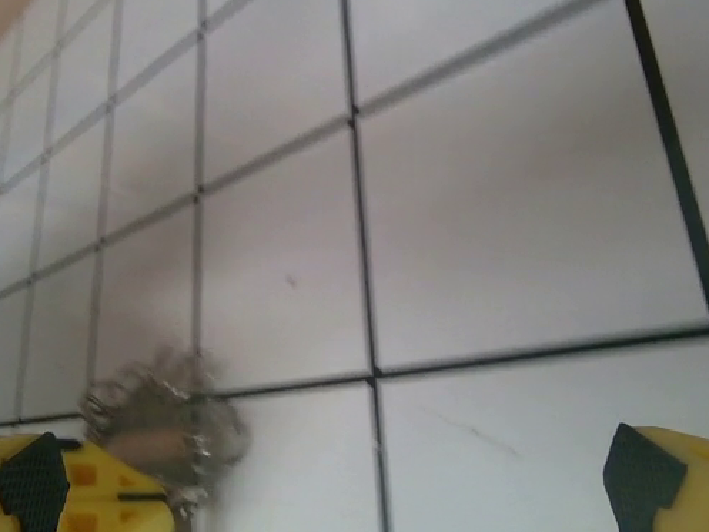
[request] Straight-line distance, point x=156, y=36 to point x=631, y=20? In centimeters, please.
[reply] Taking depth into account, point x=156, y=36 and point x=631, y=20 are 28.2 cm apart.
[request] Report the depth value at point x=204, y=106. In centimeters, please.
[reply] From the lens, point x=204, y=106 is about 29.0 cm away.
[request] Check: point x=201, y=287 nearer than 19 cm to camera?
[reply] no
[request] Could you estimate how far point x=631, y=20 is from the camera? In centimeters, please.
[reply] From where the picture was taken, point x=631, y=20 is about 15.9 cm away.
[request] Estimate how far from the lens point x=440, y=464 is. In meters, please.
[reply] The z-distance from the camera to point x=440, y=464 is 0.171 m.
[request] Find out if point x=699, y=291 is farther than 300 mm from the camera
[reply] no
